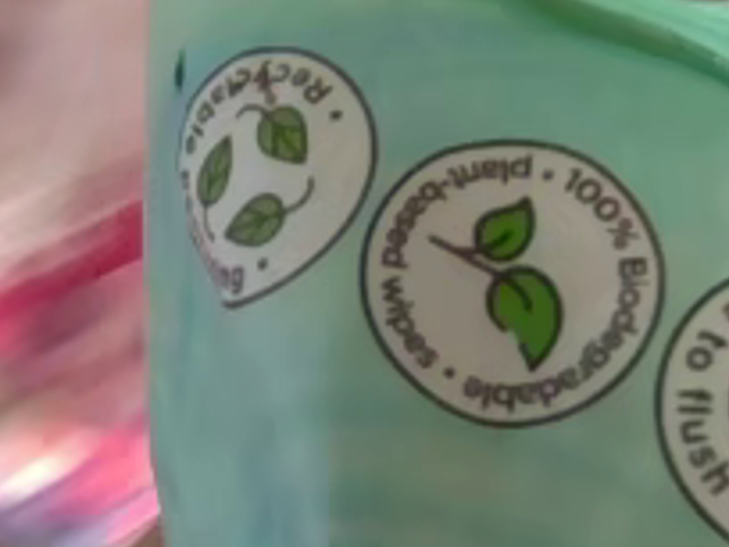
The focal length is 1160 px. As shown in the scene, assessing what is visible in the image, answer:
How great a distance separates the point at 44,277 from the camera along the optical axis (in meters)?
0.166

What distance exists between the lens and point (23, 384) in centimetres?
16.7

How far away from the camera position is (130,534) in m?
0.173

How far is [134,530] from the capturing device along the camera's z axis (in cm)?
17.3

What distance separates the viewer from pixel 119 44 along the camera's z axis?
165 mm
